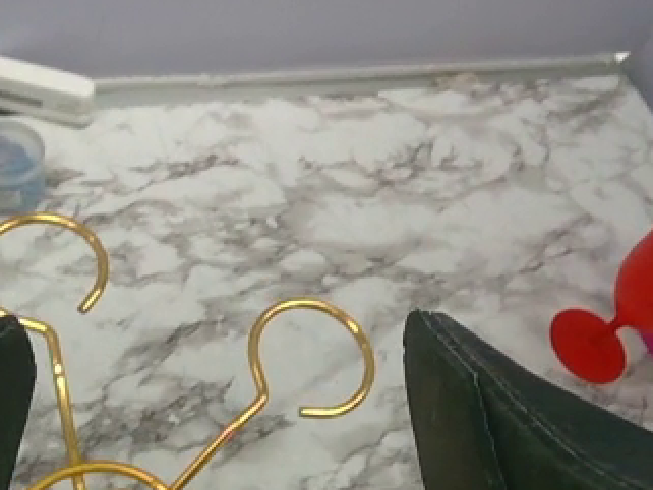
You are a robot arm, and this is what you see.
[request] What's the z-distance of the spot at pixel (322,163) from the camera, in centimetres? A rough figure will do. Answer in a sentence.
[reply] The spot at pixel (322,163) sits 76 centimeters from the camera.
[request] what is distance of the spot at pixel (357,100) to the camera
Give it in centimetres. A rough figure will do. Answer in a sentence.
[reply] Seen from the camera, the spot at pixel (357,100) lies at a depth of 83 centimeters.
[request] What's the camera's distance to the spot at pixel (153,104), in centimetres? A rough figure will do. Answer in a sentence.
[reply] The camera sees the spot at pixel (153,104) at a depth of 74 centimeters.
